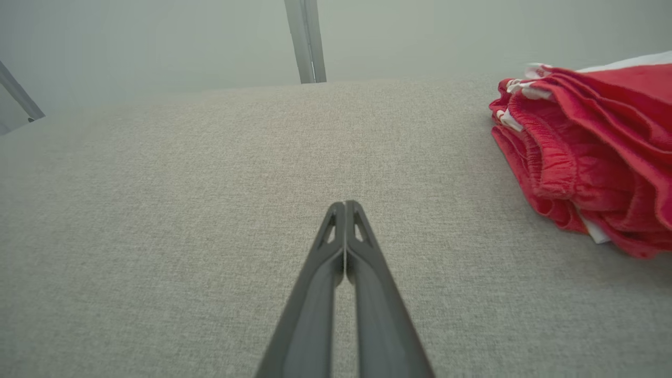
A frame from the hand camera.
Q1. What depth does the camera see the tag at (x=596, y=231) at?
(A) 18.4 inches
(B) 12.7 inches
(C) 8.7 inches
(D) 6.0 inches
A1. D

Q2. how far away is the spot at pixel (x=468, y=41) from the camera in this shot
(A) 91.9 inches
(B) 45.3 inches
(C) 22.3 inches
(D) 186.5 inches
A2. C

Q3. So how far away from us is the spot at pixel (x=621, y=116) in this picture?
(A) 2.5 inches
(B) 5.1 inches
A3. B

Q4. Depth of the spot at pixel (x=547, y=270) from the viewer?
(A) 3.9 inches
(B) 2.6 inches
(C) 5.8 inches
(D) 1.7 inches
A4. C

Q5. What's the distance to the spot at pixel (x=94, y=17) from the camera position?
(A) 69.6 inches
(B) 119.9 inches
(C) 23.5 inches
(D) 40.4 inches
A5. C

Q6. Give the depth of the spot at pixel (x=408, y=277) relative to the camera.
(A) 11.1 inches
(B) 6.0 inches
A6. B

